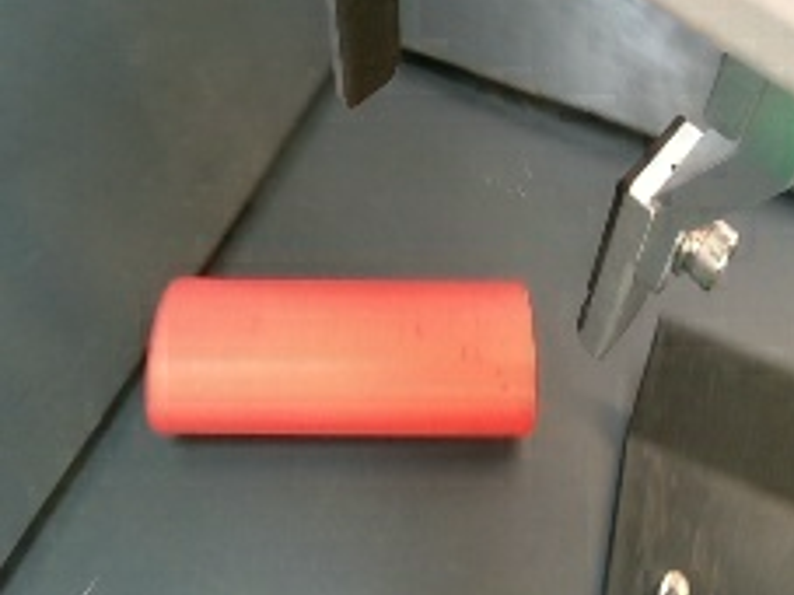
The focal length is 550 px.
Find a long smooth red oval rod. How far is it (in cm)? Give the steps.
Location: (229, 358)
Opposite edges: (148, 357), (533, 357)
Size in the image = 533 - 148 = 385 px
Actual size ~ 14.9 cm
Distance = focal length * actual size / size in the image = 550 * 14.9 / 385 = 21.3 cm
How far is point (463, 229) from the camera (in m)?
0.292
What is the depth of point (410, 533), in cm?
21.7
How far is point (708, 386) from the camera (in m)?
0.223
